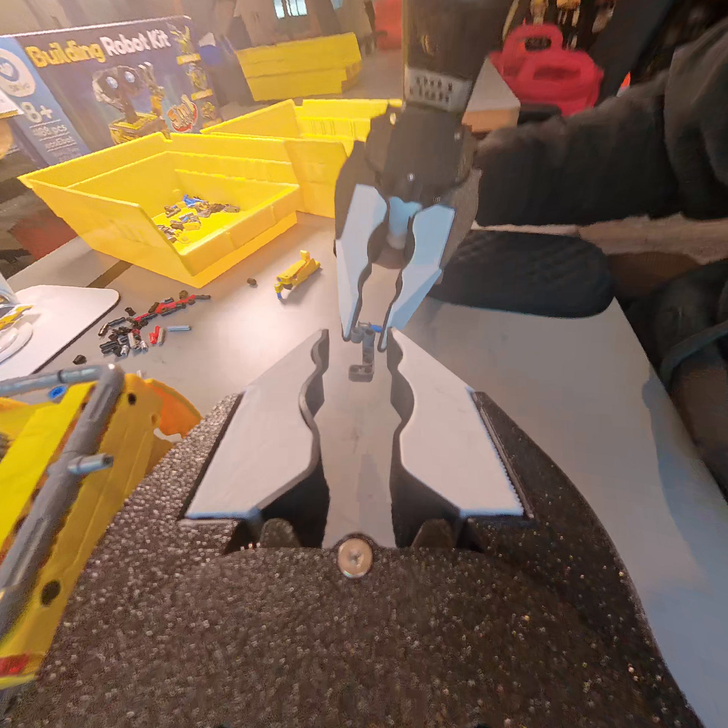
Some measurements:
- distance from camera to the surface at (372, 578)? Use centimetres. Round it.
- Somewhere near 5 centimetres.
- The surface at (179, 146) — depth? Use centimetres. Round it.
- About 49 centimetres.
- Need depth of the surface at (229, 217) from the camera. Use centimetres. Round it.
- It's roughly 50 centimetres from the lens.
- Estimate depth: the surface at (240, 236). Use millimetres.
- It's 369 millimetres away.
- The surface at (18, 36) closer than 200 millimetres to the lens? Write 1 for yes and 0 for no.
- 0
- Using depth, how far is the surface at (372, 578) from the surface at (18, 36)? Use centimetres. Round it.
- Around 70 centimetres.
